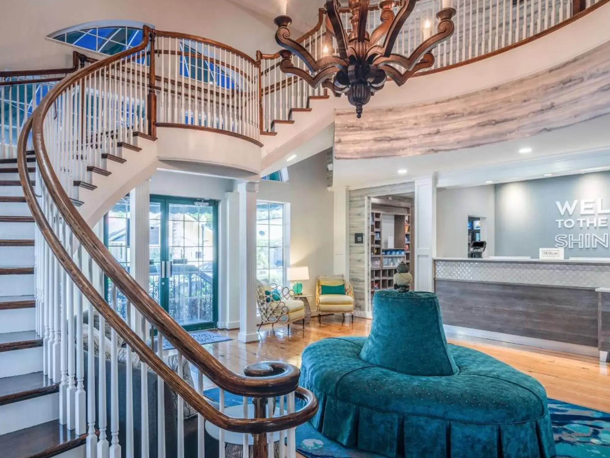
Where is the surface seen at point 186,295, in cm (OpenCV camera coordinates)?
(-198, 110, 630)

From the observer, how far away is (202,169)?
15.8 ft

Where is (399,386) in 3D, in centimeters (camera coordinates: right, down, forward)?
(62, 105, 259)

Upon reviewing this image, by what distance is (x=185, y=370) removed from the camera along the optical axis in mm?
1552

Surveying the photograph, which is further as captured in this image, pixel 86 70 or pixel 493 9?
pixel 493 9

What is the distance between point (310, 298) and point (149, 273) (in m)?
3.18

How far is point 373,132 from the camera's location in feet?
17.3

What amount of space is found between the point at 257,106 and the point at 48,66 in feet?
8.46

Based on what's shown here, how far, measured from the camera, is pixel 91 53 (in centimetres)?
510

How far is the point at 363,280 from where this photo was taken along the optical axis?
7.68 meters

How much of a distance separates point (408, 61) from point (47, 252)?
8.50 feet

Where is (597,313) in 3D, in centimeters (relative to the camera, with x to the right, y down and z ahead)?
(357, 105, 497)

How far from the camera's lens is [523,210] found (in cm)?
725

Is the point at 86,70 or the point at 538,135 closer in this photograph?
the point at 86,70

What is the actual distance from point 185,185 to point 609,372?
6.04 meters

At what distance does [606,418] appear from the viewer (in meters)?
3.24

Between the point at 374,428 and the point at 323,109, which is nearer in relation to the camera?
the point at 374,428

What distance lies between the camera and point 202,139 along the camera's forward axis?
14.6 ft

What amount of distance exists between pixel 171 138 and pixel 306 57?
2069mm

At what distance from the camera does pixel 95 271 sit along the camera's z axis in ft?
11.9

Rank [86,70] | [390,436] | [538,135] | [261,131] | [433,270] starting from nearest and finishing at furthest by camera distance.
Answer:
[390,436] → [86,70] → [538,135] → [261,131] → [433,270]

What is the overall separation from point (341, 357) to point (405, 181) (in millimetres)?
4656

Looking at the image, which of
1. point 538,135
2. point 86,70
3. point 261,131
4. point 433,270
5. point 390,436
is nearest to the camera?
point 390,436
